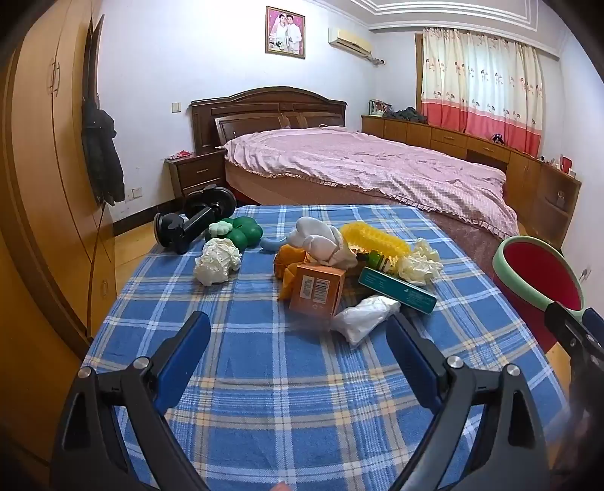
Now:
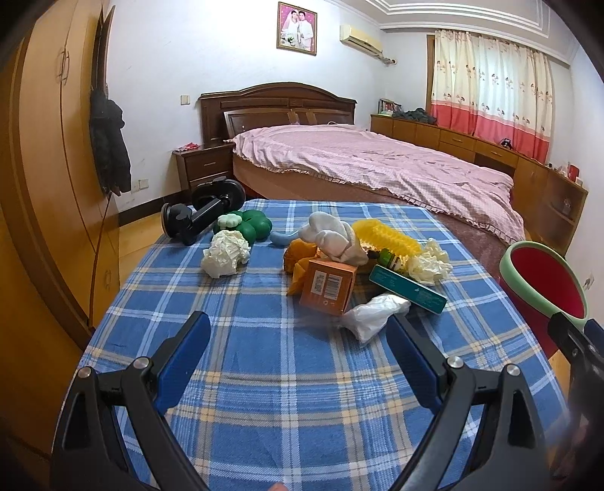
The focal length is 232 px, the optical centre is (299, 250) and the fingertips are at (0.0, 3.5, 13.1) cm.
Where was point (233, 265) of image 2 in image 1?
[225, 272]
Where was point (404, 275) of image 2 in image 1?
[394, 276]
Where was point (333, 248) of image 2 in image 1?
[322, 252]
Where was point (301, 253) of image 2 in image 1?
[290, 258]
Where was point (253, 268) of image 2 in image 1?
[245, 275]
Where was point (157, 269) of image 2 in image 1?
[152, 278]
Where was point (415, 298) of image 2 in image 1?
[405, 299]
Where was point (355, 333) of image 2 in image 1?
[345, 335]
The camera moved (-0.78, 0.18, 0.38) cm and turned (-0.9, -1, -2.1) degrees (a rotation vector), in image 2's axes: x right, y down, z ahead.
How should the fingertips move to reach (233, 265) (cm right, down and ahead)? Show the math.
Same point in image 1: (225, 272)
Lens distortion: small
Without the rotation = (225, 272) rotated by (0.9, 1, 2.1) degrees = (229, 266)
Parallax in x = 229 - 233 = -4 px, too small to triangulate
Estimated depth: about 27.9 cm
Right of the camera: about -8.1 cm
Down from the camera: about 1.8 cm
From the fingertips = (right, down, depth) - fingertips = (-8.1, 1.8, 27.9) - (0.0, 3.5, 13.1) = (-8.1, -1.7, 14.8) cm
Is that point where the fingertips would close? no
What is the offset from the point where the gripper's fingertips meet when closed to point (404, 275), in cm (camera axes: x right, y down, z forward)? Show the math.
Same point in image 1: (394, 276)
Lens distortion: small
Without the rotation = (394, 276) rotated by (0.9, 1, 2.1) degrees = (398, 276)
Parallax in x = 398 - 404 = -6 px, too small to triangulate
Estimated depth: about 26.3 cm
Right of the camera: about 12.9 cm
Down from the camera: about 3.1 cm
From the fingertips = (right, down, depth) - fingertips = (12.9, 3.1, 26.3) - (0.0, 3.5, 13.1) = (12.9, -0.4, 13.2) cm
Is that point where the fingertips would close? no
